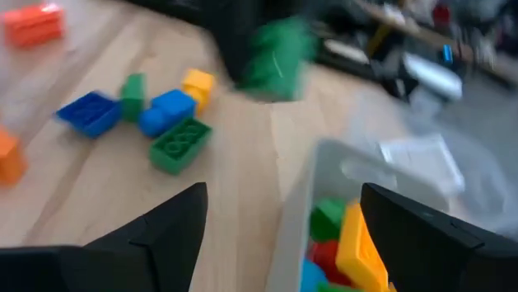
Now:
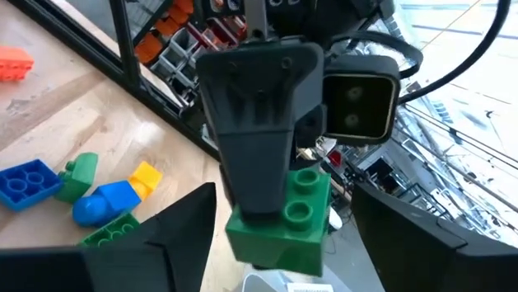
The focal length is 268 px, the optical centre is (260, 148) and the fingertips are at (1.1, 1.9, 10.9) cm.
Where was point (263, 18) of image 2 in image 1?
out of view
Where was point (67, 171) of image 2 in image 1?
[123, 93]
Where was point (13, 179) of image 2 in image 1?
[78, 110]
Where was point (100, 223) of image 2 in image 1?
[165, 130]
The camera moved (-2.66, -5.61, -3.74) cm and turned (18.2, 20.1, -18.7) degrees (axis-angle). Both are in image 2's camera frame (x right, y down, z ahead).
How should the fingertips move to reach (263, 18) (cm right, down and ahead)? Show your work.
In image 1: out of view, so can't triangulate
Depth by eye ≈ 11.4 cm
Right of the camera = (x - centre x) × depth / focal length = (263 - 260) × 11.4 / 268 = 0.1 cm
Down from the camera = (y - centre y) × depth / focal length = (18 - 148) × 11.4 / 268 = -5.5 cm
From the fingertips = (right, down, depth) - fingertips = (0.1, -5.5, 11.4) - (1.1, 1.9, 10.9) = (-1.0, -7.4, 0.5) cm
Would the fingertips close on that exact spot? no
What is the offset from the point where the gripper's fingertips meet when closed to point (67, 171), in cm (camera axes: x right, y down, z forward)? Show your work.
In image 1: (123, 93)
Lens distortion: small
With the camera's turn undone = (123, 93) rotated by (-18.2, -20.1, 18.7) degrees = (4, 107)
Disparity in y = 107 - 171 = -64 px
Pixels from centre = 107 - 148 = -41 px
Depth = (focal length × move down - pixels from centre × move ahead) / disparity = (268 × (-5.61) - (-41) × (-3.74)) / (-64) = (-1503.48 - 153.34) / (-64) = -1656.82 / (-64) = 25.9 cm
Right of the camera ≈ -18.9 cm
Down from the camera ≈ 2.2 cm
From the fingertips = (right, down, depth) - fingertips = (-18.9, 2.2, 25.9) - (1.1, 1.9, 10.9) = (-20.0, 0.3, 15.0) cm
Would the fingertips close on that exact spot? no
